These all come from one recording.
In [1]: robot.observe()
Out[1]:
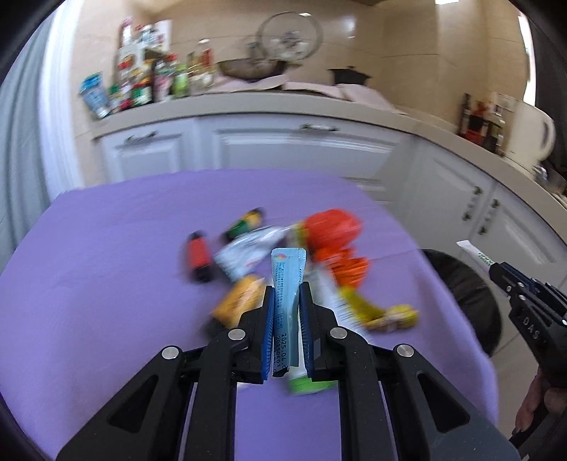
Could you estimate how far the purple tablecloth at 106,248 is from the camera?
roughly 23.1 cm
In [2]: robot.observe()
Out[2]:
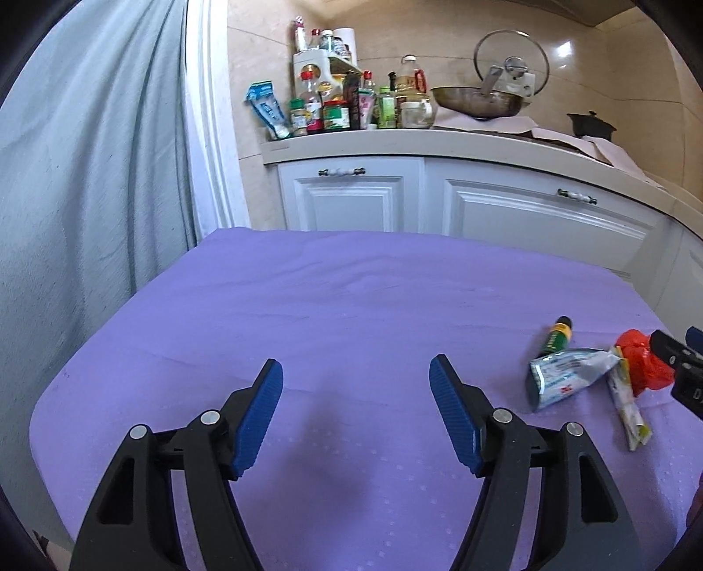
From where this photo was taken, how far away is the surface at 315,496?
roughly 12.3 cm
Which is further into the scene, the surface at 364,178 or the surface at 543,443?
the surface at 364,178
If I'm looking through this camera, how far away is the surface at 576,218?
roughly 48.5 cm
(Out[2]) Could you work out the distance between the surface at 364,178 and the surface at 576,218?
roughly 55.6 cm
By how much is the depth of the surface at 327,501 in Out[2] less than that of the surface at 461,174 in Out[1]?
38.4 cm
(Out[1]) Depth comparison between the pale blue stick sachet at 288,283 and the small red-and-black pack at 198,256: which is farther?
the small red-and-black pack
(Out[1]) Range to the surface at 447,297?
roughly 20.5 cm
